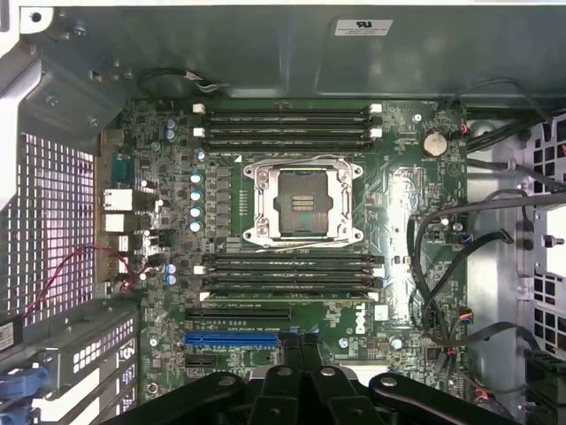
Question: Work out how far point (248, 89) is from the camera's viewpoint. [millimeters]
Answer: About 298 millimeters.

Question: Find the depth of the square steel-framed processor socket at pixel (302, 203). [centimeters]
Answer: About 30.3 centimeters.

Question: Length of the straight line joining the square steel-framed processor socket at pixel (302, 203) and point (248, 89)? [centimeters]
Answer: About 10.8 centimeters.

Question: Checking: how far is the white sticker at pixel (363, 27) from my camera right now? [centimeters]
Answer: About 19.5 centimeters.

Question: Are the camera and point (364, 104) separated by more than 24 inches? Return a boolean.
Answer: False

